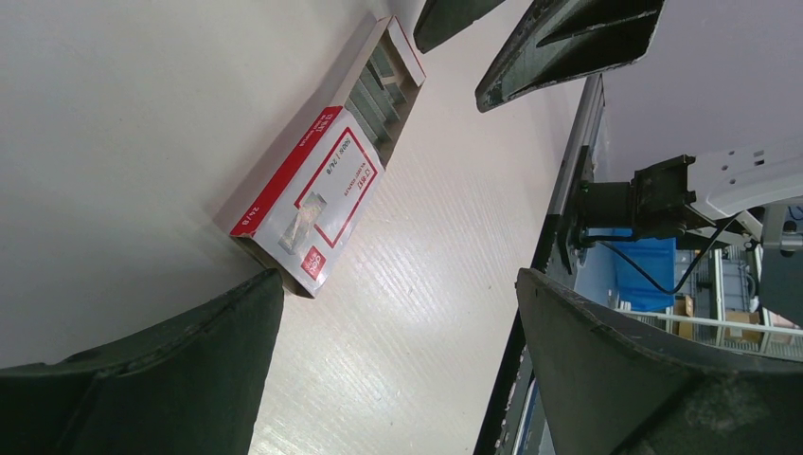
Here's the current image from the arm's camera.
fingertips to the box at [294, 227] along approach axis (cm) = 1.2
